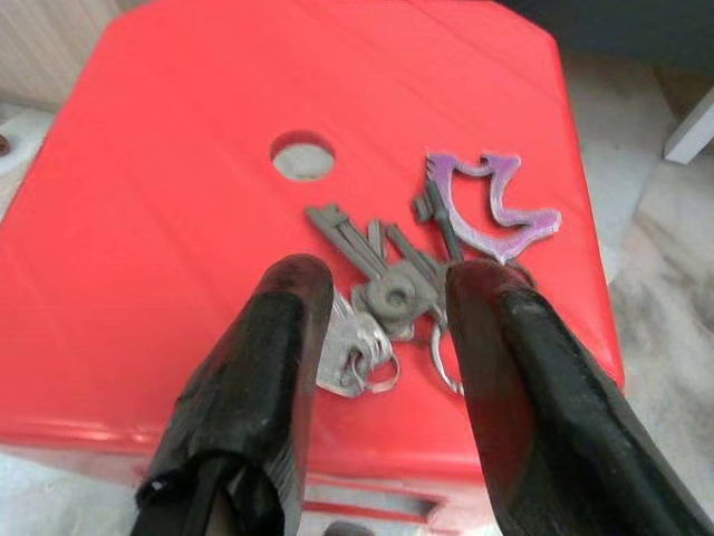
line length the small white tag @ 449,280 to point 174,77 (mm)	not visible
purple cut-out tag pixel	491,210
